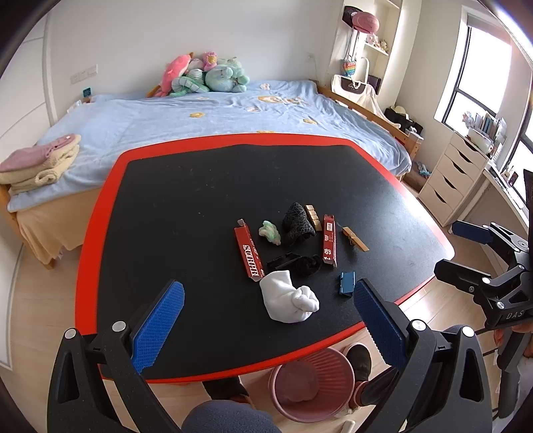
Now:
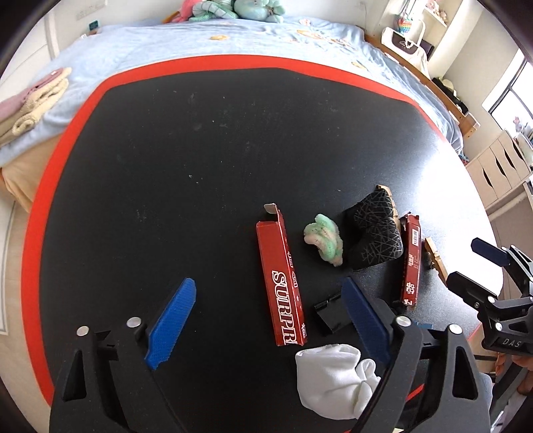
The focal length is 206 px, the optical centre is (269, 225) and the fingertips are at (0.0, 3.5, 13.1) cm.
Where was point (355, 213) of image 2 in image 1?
[285, 218]
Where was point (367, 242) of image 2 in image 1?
[291, 230]
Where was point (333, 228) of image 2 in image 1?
[272, 225]
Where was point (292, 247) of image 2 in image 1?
[254, 238]
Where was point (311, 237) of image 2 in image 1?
[261, 231]
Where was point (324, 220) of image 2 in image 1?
[267, 222]
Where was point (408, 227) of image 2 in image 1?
[324, 222]
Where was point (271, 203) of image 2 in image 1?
[241, 219]
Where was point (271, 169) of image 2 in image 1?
[240, 206]
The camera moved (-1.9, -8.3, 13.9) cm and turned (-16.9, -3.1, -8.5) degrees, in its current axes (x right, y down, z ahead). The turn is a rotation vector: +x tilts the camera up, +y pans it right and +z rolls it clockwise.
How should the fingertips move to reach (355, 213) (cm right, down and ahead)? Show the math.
In image 1: (285, 218)
Lens distortion: small
With the camera's turn undone = (285, 218) rotated by (16.9, 3.1, 8.5) degrees = (303, 158)
Disparity in y = 158 − 213 = -55 px
Pixels from centre = 158 − 225 = -67 px
Depth = (focal length × move down − pixels from centre × move ahead) ÷ disparity = (206 × (-8.3) − (-67) × 13.9) ÷ (-55) = (-1709.8 − (-931.3)) ÷ (-55) = -778.5 ÷ (-55) = 14.2 cm
Right of the camera ≈ 6.4 cm
Down from the camera ≈ -0.9 cm
From the fingertips = (right, down, depth) − fingertips = (6.4, -0.9, 14.2) − (0.0, 3.5, 13.1) = (6.4, -4.4, 1.1) cm
Between the fingers? no
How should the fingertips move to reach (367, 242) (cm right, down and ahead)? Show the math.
In image 1: (291, 230)
Lens distortion: small
With the camera's turn undone = (291, 230) rotated by (16.9, 3.1, 8.5) degrees = (307, 172)
Disparity in y = 172 − 242 = -70 px
Pixels from centre = 172 − 225 = -53 px
Depth = (focal length × move down − pixels from centre × move ahead) ÷ disparity = (206 × (-8.3) − (-53) × 13.9) ÷ (-70) = (-1709.8 − (-736.7)) ÷ (-70) = -973.1 ÷ (-70) = 13.9 cm
Right of the camera ≈ 7.2 cm
Down from the camera ≈ 1.3 cm
From the fingertips = (right, down, depth) − fingertips = (7.2, 1.3, 13.9) − (0.0, 3.5, 13.1) = (7.2, -2.2, 0.8) cm
Between the fingers? no
